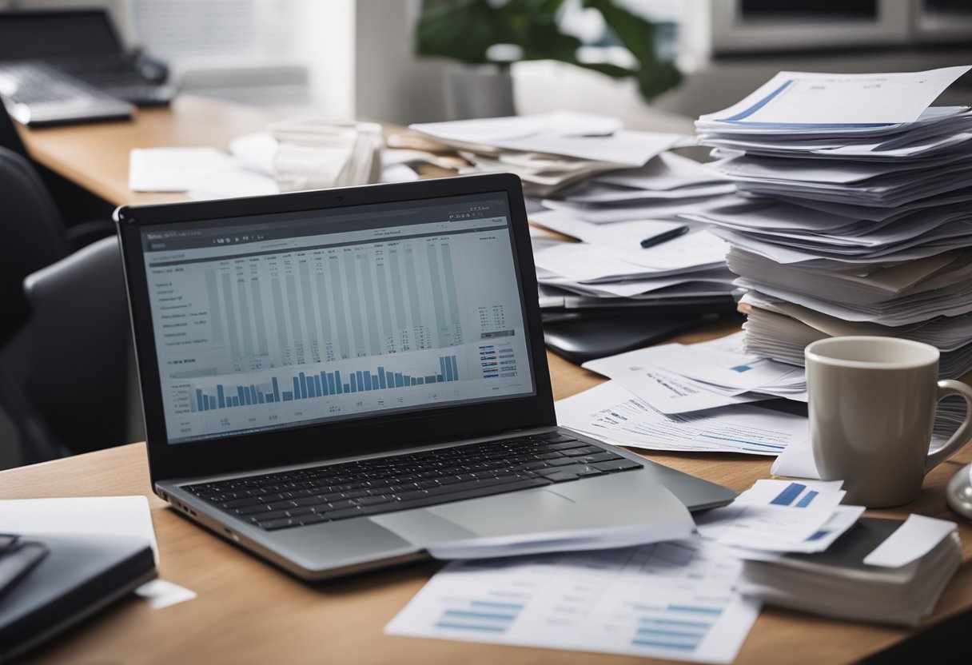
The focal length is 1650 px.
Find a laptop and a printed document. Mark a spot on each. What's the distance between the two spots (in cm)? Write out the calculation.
Laptop: pixel (364, 378), depth ≈ 114.7 cm
Printed document: pixel (678, 430), depth ≈ 119.6 cm
Gap across the image ≈ 22.7 cm
Depth gap = 119.6 - 114.7 = 4.9 cm
Distance = √(gap across the image² + depth gap²) = √(22.7² + 4.9²) = 23.2 cm
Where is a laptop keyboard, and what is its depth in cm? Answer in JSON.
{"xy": [408, 479], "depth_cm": 108.9}
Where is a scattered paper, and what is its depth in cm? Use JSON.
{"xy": [555, 136], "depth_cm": 178.2}
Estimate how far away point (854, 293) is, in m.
1.237
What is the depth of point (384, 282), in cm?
116.8
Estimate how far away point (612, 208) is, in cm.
166.5
